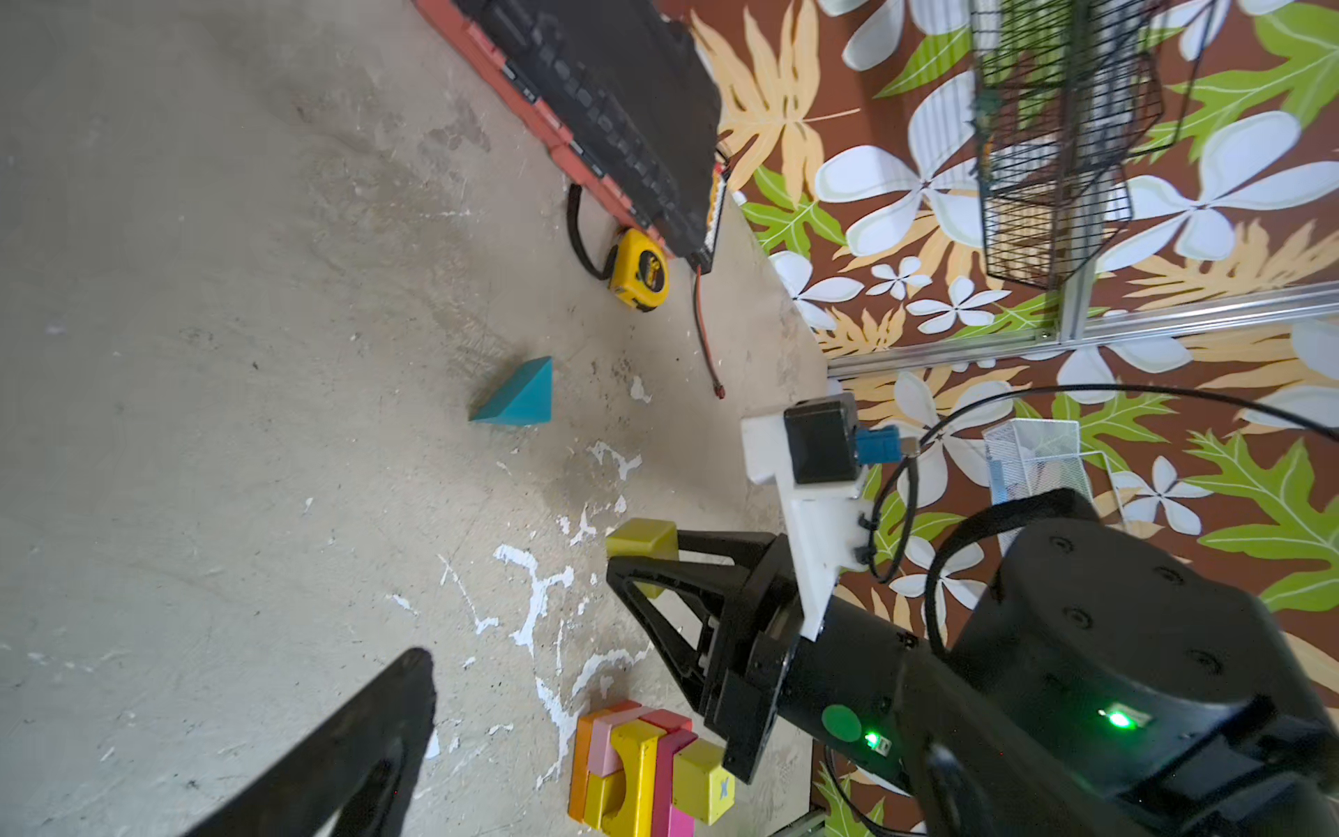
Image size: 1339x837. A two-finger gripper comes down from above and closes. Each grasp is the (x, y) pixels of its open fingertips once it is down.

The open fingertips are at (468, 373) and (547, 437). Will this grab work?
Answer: Yes

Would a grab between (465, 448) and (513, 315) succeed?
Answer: No

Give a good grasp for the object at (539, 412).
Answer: [[491, 373], [536, 436]]

